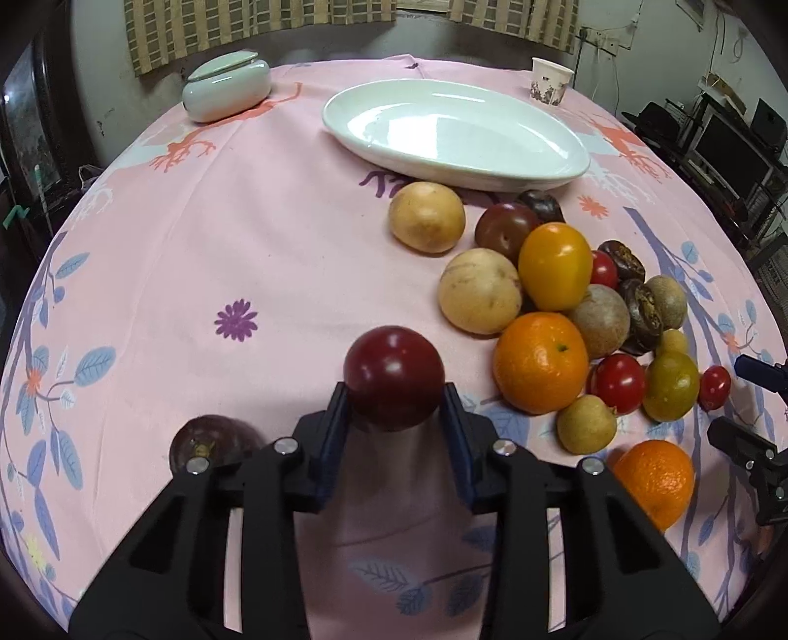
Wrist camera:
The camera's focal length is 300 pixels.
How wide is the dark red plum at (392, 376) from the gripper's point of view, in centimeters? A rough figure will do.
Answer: 4 centimeters
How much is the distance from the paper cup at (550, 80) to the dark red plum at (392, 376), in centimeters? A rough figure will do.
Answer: 51 centimeters
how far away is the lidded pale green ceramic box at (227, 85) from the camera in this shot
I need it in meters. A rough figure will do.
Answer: 0.27 meters
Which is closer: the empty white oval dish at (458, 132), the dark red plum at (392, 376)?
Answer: the dark red plum
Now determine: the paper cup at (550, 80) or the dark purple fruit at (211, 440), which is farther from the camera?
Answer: the paper cup
